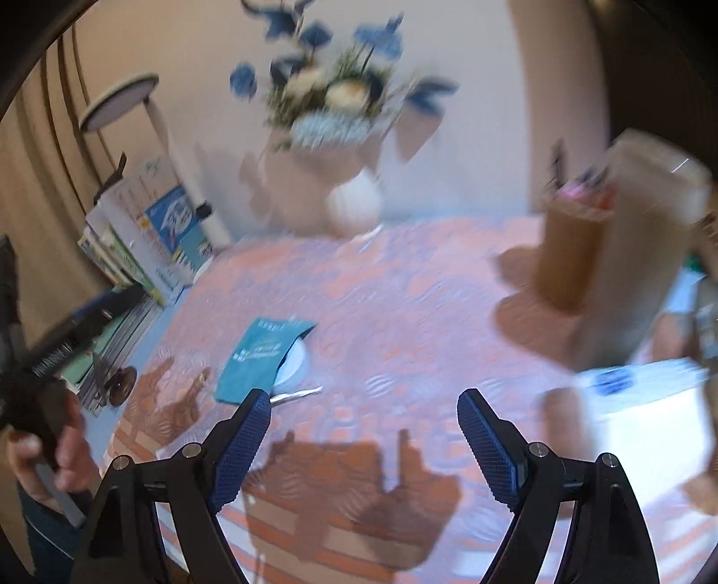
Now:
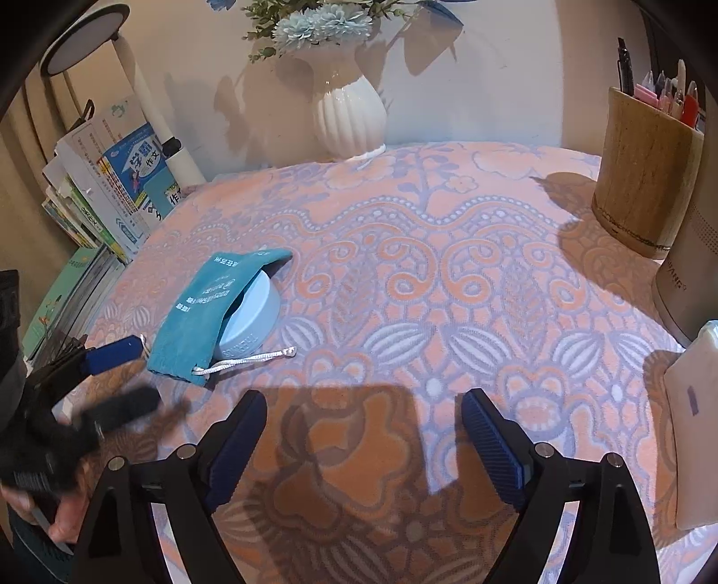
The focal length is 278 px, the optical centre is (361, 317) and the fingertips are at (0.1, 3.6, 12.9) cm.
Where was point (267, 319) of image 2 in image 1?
[303, 370]
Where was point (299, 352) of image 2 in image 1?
[324, 390]
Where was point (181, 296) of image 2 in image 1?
[236, 348]
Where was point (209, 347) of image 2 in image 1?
[268, 387]
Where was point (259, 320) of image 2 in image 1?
[298, 370]
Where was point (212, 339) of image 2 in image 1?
[270, 382]
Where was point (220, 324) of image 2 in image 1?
[274, 372]
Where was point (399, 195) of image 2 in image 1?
[389, 277]
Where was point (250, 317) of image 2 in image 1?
[293, 369]
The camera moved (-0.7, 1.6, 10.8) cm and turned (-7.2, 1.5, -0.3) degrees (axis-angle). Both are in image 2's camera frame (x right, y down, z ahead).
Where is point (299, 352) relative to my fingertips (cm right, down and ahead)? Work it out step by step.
In image 1: (324, 390)
Lens distortion: small
Corrected for the turn = (324, 390) rotated by (7.2, -1.5, 0.3) degrees = (317, 354)
Shift in x = 317 - 299 = 18 px
Pixels from centre = 317 - 361 = -44 px
Depth = (focal length * move right - pixels from centre * move ahead) / shift = (278 * (-0.7) - (-44) * 10.8) / 18 = (-194.6 - (-475.2)) / 18 = 280.6 / 18 = 15.6 cm
Right of the camera = (x - centre x) * depth / focal length = (299 - 361) * 15.6 / 278 = -3.5 cm
Down from the camera = (y - centre y) * depth / focal length = (352 - 317) * 15.6 / 278 = 2.0 cm
Offset = (right, down, depth) - fingertips = (-3.5, 2.0, 15.6) - (0.1, 3.6, 12.9) = (-3.6, -1.6, 2.7) cm
Between the fingers? no
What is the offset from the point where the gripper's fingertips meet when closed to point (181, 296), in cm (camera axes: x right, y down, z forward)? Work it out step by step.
In image 1: (236, 348)
Lens distortion: too large to triangulate
Depth ~ 19.6 cm
Right of the camera ~ -15.0 cm
Down from the camera ~ -1.8 cm
Offset = (right, down, depth) - fingertips = (-15.0, -1.8, 19.6) - (0.1, 3.6, 12.9) = (-15.1, -5.4, 6.7) cm
Between the fingers? no
